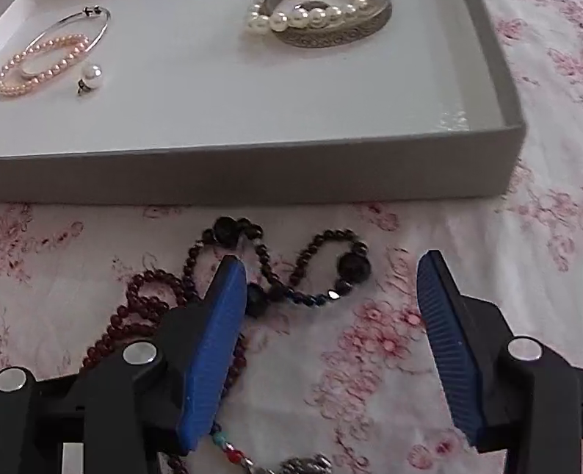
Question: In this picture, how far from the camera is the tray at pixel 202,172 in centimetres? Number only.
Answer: 14

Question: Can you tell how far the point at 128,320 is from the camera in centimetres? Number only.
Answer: 14

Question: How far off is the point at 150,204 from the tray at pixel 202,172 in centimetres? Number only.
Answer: 4

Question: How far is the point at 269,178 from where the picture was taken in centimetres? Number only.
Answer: 14

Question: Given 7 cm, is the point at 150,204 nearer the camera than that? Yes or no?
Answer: No.

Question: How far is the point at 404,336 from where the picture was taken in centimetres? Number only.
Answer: 13

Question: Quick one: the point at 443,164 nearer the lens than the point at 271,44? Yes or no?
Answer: Yes.

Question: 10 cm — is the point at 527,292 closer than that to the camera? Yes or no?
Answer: No.

